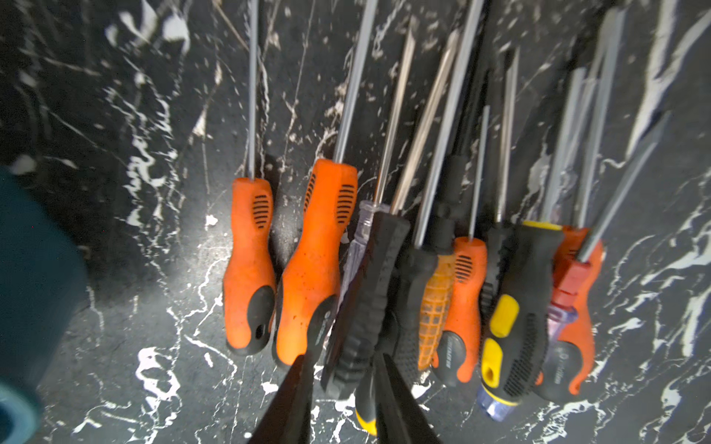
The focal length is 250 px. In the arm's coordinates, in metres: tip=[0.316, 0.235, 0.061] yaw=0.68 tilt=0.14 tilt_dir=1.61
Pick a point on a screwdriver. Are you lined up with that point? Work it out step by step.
Screwdriver: at (248, 284)
Going straight down, the gripper lands at: (347, 360)
Offset right in the image ≈ -0.043 m
Offset up in the image ≈ 0.017 m
Image right, in the arm's axes = (cos(yaw), sin(yaw)) = (cos(0.68), sin(0.68)) = (0.778, 0.629)
Image up, in the arm's axes = (-sin(yaw), cos(yaw)) = (-0.629, 0.778)
Move = offset right * image right + offset up * image up = -0.043 * (0.778, 0.629) + 0.017 * (-0.629, 0.778) = (-0.044, -0.014) m
New position = tip + move = (0.316, 0.235) + (-0.044, -0.014) = (0.272, 0.221) m
Length of the move = sqrt((-0.044)^2 + (-0.014)^2) = 0.046 m
Lined up (within 0.02 m)? 0.046 >= 0.02, so no
